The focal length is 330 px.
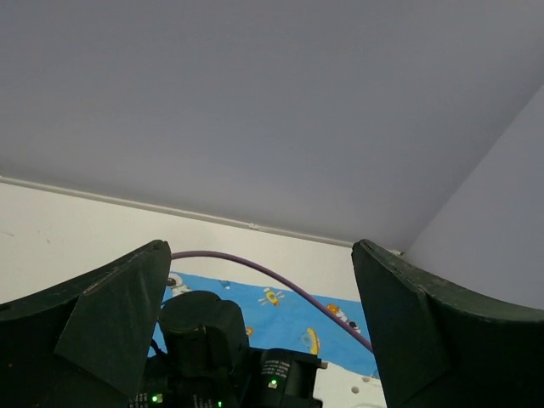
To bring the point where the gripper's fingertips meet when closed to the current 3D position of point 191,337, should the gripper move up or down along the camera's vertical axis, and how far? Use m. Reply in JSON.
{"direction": "down", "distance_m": 0.085}

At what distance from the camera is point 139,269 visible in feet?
0.386

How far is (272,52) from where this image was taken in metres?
0.612

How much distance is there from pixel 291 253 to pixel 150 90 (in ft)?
1.547

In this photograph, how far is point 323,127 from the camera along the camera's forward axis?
0.738m

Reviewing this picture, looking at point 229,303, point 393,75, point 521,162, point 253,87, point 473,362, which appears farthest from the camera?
point 521,162

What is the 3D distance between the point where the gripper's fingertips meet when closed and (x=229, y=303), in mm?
172

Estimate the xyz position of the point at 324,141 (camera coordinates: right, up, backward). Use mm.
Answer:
(114, 154, -760)

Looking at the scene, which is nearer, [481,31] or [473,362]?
[473,362]

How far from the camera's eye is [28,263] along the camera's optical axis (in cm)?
49.6

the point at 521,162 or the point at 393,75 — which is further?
the point at 521,162

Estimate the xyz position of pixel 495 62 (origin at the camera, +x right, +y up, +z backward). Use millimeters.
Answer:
(499, 330, -741)

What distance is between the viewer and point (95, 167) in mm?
666

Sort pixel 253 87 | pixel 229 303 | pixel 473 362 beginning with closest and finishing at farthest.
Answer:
pixel 473 362, pixel 229 303, pixel 253 87

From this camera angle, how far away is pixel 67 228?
1.918 feet

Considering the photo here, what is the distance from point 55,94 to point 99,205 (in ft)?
0.706

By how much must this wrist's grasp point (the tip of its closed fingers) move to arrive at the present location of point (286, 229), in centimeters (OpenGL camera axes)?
(3.7, -4.0, -74.4)

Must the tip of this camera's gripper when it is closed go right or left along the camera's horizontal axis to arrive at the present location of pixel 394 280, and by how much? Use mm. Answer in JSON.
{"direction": "right", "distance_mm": 42}

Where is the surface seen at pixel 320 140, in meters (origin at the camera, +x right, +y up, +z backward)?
(0.105, 0.155, -0.756)

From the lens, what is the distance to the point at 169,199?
75.4 centimetres

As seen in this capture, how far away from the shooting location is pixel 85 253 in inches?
21.90

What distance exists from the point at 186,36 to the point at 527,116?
839mm

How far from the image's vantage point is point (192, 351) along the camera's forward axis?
268 millimetres

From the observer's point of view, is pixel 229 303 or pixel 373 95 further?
pixel 373 95

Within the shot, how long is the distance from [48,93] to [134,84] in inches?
5.65

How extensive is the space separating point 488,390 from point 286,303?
619 millimetres

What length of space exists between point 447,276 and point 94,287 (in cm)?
103.0
